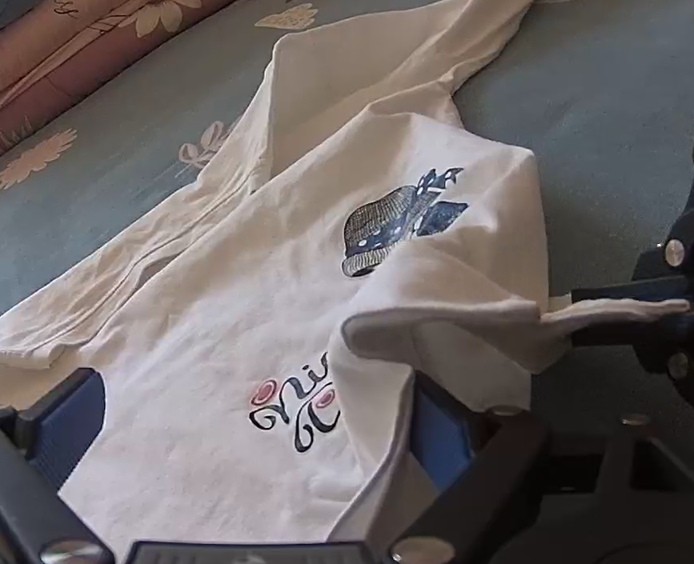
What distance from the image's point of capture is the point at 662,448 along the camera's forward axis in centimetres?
8.8

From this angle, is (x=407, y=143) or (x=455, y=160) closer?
(x=455, y=160)

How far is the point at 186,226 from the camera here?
40.1 centimetres

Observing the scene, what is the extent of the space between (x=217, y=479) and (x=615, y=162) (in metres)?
0.24

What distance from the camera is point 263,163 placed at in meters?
0.39

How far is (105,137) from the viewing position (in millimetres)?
654

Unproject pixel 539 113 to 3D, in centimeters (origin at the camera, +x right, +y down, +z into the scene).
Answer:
(12.0, -10.0, 34.1)

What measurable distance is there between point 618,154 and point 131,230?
33.3cm

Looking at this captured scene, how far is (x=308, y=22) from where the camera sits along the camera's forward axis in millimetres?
646

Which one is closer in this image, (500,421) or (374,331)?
(500,421)

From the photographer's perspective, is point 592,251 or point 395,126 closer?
point 592,251

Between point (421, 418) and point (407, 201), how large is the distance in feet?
0.64

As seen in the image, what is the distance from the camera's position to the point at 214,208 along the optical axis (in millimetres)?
402

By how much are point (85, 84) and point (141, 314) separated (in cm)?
71.2

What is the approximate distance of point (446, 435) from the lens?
112 millimetres

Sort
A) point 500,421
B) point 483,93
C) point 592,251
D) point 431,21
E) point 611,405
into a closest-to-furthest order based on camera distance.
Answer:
point 500,421, point 611,405, point 592,251, point 483,93, point 431,21

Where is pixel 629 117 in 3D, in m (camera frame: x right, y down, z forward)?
(0.165, -0.089, 0.305)

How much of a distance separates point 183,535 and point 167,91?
23.59 inches

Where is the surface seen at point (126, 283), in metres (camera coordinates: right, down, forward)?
(-0.145, 0.002, 0.376)

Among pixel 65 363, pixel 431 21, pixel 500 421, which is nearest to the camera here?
pixel 500 421

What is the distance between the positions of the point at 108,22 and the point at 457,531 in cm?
102.2

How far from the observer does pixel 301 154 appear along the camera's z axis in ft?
1.28

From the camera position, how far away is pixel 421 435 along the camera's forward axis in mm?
124
